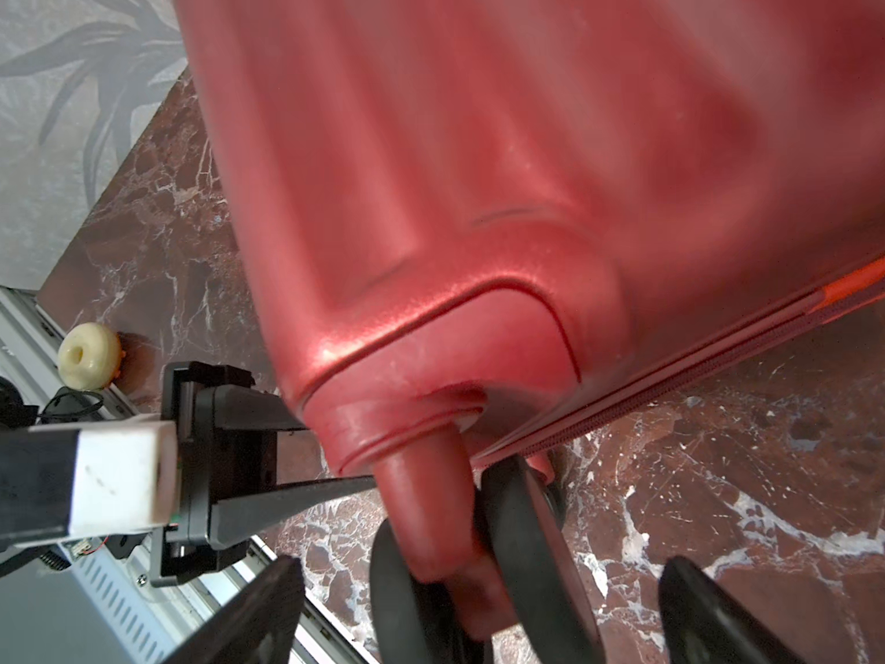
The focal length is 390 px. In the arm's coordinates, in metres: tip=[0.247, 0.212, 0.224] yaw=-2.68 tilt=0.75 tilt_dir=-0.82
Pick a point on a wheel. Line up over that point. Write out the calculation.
Wheel: pixel (411, 620)
Going straight down, the gripper lands at: (480, 573)
Offset right in the image ~ -0.013 m
Offset up in the image ~ -0.008 m
Image right, in the arm's axes = (cos(yaw), sin(yaw)) = (cos(-2.68), sin(-2.68)) = (-0.895, -0.445)
Image up, in the arm's axes = (-sin(yaw), cos(yaw)) = (0.445, -0.895)
Move = offset right * image right + offset up * image up = -0.013 * (-0.895, -0.445) + (-0.008) * (0.445, -0.895) = (0.008, 0.013) m
Goal = tip + move = (0.247, 0.212) + (0.008, 0.013) = (0.255, 0.225) m
Length of the move = sqrt(0.008**2 + 0.013**2) = 0.015 m
Lined up to begin with (within 0.02 m)? 0.015 < 0.02, so yes
